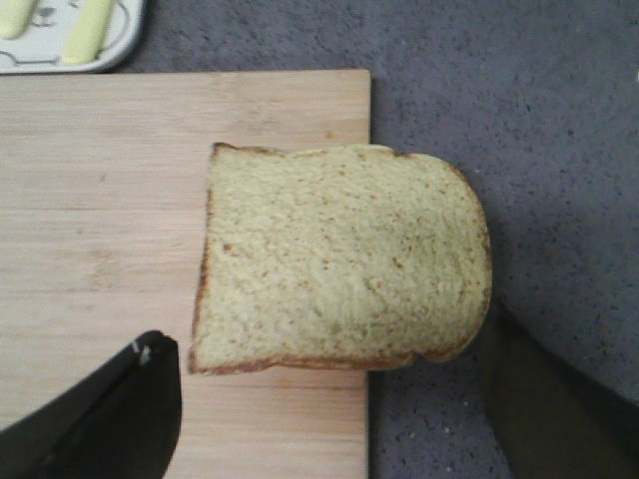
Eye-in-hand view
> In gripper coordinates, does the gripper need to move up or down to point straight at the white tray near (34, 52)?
Up
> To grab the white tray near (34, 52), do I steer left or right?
Left
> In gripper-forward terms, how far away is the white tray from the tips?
24.2 cm
